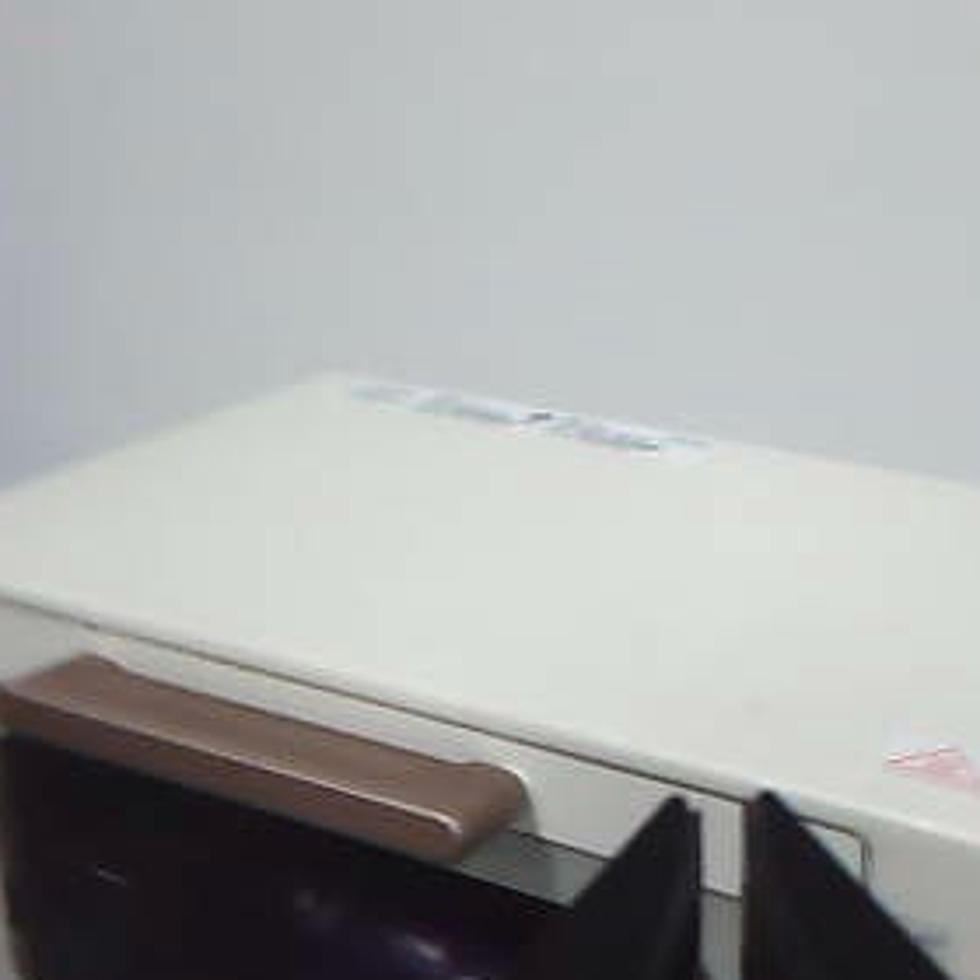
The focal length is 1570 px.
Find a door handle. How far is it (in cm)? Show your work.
Location: (250, 757)
Opposite edges: (244, 800), (268, 712)
Size in the image = √((268 − 244)² + (800 − 712)²) = 91 px
Real size ≈ 2.2 cm
Distance from the camera = focal length × real size / size in the image = 1570 × 2.2 / 91 = 38.0 cm
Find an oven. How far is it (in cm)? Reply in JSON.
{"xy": [722, 579], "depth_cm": 42.8}
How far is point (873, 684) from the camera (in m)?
0.372
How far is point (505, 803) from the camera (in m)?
0.349
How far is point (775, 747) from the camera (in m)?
0.342
